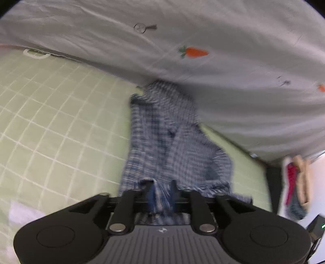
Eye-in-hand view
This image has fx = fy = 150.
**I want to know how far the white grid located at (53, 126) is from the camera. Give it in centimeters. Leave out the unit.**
21.2

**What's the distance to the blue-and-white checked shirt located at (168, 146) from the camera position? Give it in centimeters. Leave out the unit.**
28.6

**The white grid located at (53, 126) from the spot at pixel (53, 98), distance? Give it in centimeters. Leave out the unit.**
6.7

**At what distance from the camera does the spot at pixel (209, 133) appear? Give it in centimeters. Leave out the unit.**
47.8

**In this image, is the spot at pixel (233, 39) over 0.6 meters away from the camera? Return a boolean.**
False

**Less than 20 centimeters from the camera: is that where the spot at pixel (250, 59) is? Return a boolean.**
False

